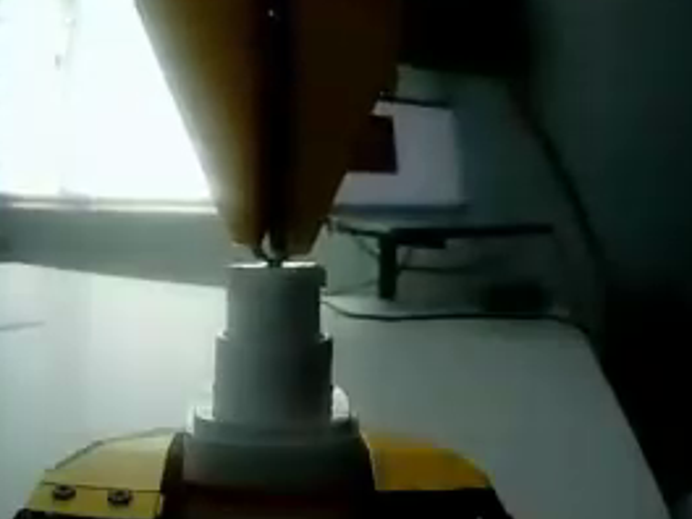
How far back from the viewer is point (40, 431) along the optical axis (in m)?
0.267

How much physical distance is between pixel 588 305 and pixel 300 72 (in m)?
1.042

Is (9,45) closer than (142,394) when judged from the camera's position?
No

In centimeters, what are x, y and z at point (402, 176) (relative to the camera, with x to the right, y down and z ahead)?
(11.3, -16.0, 107.0)

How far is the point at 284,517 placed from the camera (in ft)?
0.279

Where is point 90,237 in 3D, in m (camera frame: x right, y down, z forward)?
(-0.790, -0.059, 1.577)

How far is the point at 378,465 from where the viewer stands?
0.312ft

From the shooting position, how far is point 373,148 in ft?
3.411

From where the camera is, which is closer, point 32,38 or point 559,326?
point 559,326

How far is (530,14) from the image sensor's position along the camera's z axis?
106.7 centimetres

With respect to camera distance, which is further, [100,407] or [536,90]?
[536,90]

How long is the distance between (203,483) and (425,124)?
1094mm

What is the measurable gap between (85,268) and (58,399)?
4.625 ft

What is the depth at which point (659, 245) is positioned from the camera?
867mm

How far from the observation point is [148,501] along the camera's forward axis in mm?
77

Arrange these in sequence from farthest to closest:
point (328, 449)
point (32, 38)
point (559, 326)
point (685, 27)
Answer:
point (32, 38) > point (685, 27) > point (559, 326) > point (328, 449)

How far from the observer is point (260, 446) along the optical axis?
84mm

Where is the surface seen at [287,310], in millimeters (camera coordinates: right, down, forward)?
(-10, 8, 90)

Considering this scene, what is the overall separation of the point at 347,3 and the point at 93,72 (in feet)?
5.802

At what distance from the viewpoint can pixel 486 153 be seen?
3.708 ft

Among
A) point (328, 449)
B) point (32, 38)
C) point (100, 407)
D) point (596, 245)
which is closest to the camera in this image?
point (328, 449)

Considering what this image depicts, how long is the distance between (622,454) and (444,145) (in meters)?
0.950

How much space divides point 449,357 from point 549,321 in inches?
9.09
